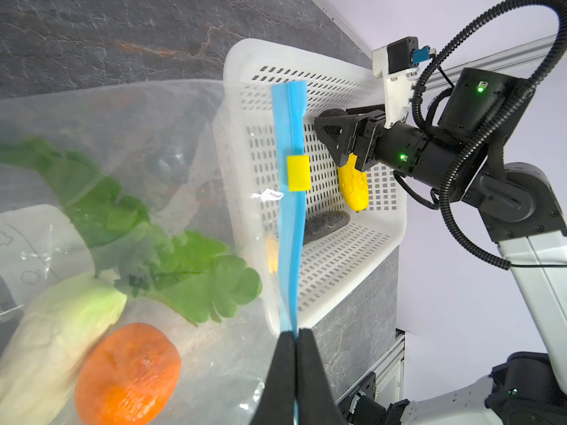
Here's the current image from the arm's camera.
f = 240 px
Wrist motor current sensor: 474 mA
Question: Say which is more distant from the camera: the spot at <115, 325> or the spot at <366, 359>. Use a full sentence.
Answer: Between the spot at <115, 325> and the spot at <366, 359>, the object deeper in the scene is the spot at <366, 359>.

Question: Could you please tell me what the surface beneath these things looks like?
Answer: It is a dark grey surface with a stone-like pattern.

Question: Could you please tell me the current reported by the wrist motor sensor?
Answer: It reads 474 mA.

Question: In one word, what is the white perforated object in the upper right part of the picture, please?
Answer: Basket

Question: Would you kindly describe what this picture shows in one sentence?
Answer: A gripper is at the light-blue closure of a clear plastic bag holding leafy greens and a round orange item, while another robot arm reaches over a white basket.

Question: depth from camera for the light-blue zipper at <291, 228>
(in cm) Use a full sentence.
Answer: The light-blue zipper at <291, 228> has a depth from the camera of 9.4 cm.

